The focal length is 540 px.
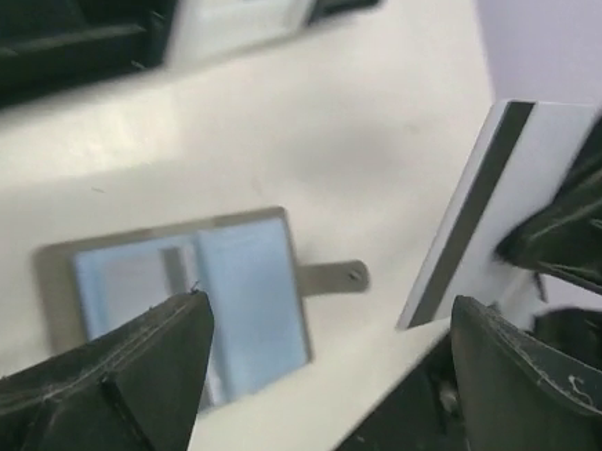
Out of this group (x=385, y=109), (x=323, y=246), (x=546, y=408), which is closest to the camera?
(x=546, y=408)

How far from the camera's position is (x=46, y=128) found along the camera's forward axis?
0.247 meters

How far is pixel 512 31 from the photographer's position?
729 millimetres

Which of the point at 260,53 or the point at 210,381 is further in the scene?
the point at 260,53

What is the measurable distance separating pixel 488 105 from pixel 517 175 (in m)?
0.568

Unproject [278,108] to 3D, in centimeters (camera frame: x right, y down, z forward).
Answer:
(-1.5, -7.9, 36.9)

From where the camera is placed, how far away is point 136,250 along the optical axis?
26.9cm

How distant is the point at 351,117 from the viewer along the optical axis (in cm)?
43.7

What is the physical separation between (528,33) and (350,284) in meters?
0.556

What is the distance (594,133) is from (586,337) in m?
0.323

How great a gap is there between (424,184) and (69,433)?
479 mm

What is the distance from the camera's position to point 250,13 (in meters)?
0.292

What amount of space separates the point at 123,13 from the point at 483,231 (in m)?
0.177

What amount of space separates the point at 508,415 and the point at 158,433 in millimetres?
68

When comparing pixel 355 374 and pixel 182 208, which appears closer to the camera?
pixel 182 208

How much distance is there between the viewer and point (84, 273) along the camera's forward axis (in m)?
0.247

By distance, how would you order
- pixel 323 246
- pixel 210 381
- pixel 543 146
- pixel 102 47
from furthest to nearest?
pixel 323 246, pixel 210 381, pixel 102 47, pixel 543 146

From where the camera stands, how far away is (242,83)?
13.59 inches

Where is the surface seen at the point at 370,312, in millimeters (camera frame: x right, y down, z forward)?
(56, 70, 428)

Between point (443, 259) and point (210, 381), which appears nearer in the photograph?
point (443, 259)

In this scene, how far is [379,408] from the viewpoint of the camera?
0.421 metres

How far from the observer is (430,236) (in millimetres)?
524

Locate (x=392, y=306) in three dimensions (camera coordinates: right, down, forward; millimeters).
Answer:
(79, 70, 456)
